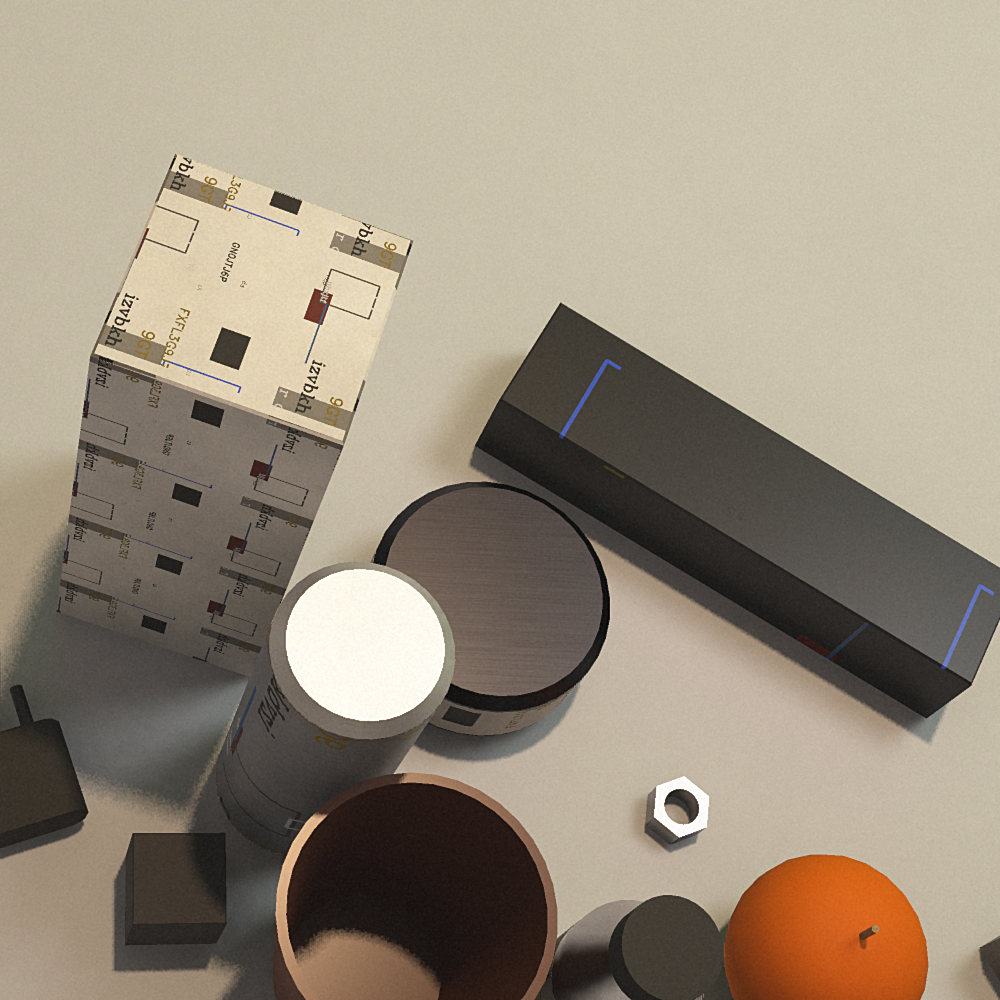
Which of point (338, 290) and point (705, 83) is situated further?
point (705, 83)

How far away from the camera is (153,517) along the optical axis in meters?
0.595

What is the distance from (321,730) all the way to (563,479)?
0.689 feet

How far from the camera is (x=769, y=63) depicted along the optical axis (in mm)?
859

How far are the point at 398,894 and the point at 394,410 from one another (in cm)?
18.5

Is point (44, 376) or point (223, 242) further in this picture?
point (44, 376)

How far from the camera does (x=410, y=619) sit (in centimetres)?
56.4

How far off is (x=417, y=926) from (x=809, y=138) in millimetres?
382

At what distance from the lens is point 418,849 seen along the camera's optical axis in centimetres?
62.8

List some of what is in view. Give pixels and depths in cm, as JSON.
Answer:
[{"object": "nut", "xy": [692, 802], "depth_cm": 70.2}, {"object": "can", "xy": [332, 697], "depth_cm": 54.9}]

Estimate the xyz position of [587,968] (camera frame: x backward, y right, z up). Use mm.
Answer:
(-578, 25, -135)

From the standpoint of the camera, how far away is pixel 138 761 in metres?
0.666

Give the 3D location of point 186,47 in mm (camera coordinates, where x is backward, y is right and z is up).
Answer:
(-789, -124, 178)

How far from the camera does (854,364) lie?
80.5 centimetres

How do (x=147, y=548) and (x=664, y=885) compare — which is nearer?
(x=147, y=548)

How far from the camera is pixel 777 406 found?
0.787 metres

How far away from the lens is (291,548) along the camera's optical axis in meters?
0.589

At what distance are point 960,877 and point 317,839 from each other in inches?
10.21
